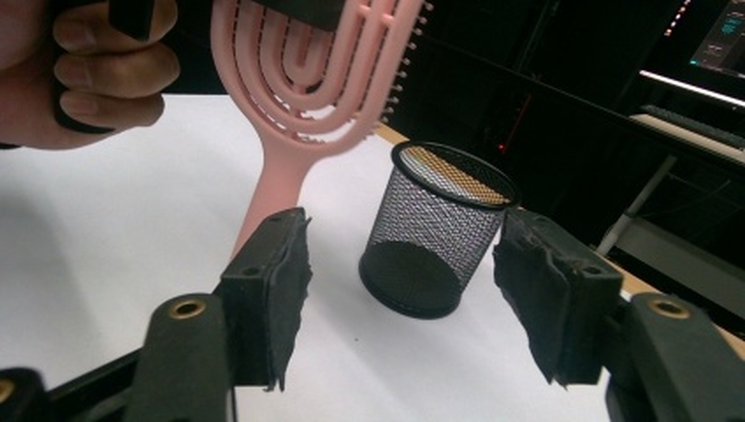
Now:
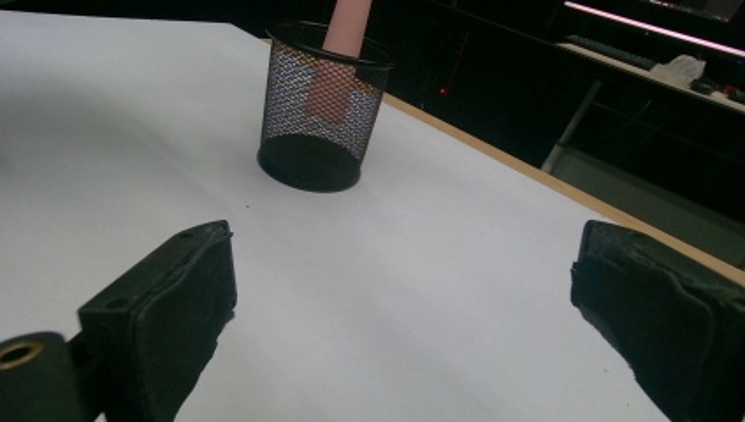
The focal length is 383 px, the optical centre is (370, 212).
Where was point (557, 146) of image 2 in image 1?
[625, 217]
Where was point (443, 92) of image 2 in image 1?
[501, 148]
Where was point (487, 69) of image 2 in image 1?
[550, 129]
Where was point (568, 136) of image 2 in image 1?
[637, 206]
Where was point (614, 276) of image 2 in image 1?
on the gripper
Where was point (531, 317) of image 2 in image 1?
out of view
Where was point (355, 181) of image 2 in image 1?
[451, 293]
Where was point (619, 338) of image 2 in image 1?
on the gripper
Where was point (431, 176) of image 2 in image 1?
hidden
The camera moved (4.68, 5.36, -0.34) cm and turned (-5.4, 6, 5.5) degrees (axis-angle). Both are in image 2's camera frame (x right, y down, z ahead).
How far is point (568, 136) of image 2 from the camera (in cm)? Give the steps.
In image 1: (637, 206)
Lens distortion: small
Corrected for the turn = (637, 206) rotated by (5.4, -6, -5.5) degrees = (580, 149)
Parallax in y = 149 - 136 = 13 px
Pixels from centre = 149 - 212 = -63 px
Depth = (focal length × move down - pixels from centre × move ahead) / parallax = (383 × 5.36 - (-63) × (-0.34)) / 13 = (2052.88 - 21.42) / 13 = 2031.46 / 13 = 156.3 cm
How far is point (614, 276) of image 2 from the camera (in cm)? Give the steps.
In image 1: it moves with the camera, so can't triangulate
Depth by eye ≈ 8.0 cm
